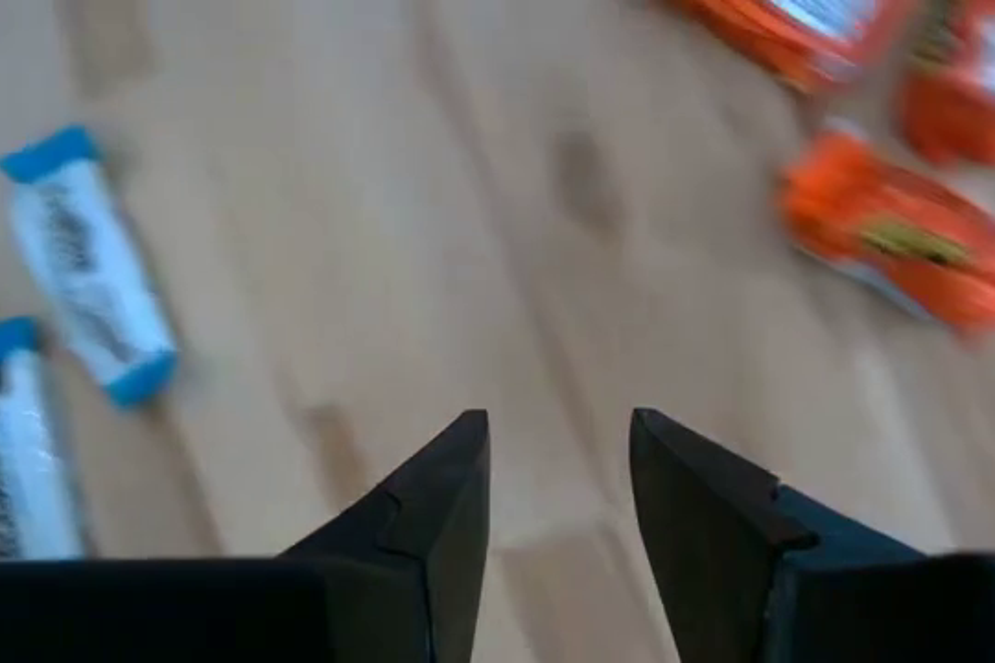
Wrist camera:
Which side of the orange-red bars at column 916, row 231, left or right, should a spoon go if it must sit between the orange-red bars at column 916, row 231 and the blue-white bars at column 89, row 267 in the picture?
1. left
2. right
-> 1
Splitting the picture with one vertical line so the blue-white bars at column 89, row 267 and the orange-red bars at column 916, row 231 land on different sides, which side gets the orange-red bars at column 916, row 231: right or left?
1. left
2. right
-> 2
